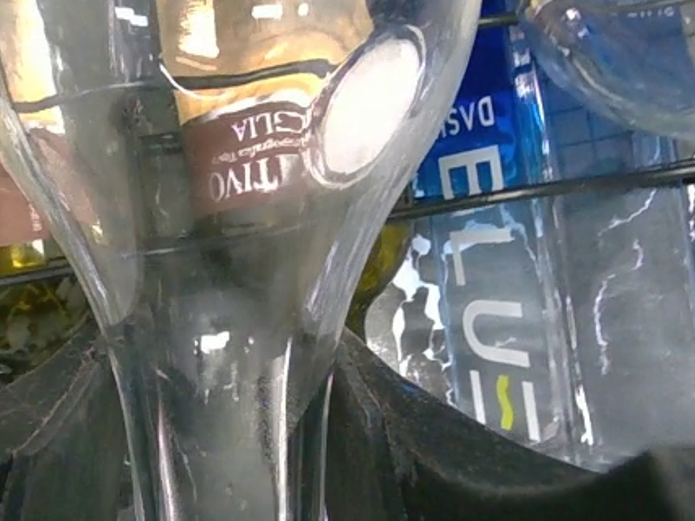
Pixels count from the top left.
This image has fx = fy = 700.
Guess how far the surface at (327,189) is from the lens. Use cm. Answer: around 11.6cm
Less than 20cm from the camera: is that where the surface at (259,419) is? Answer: yes
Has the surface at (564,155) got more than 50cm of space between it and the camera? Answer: no
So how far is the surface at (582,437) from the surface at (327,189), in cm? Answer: around 14.7cm
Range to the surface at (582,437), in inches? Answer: around 8.9in
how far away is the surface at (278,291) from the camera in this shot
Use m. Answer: around 0.118m
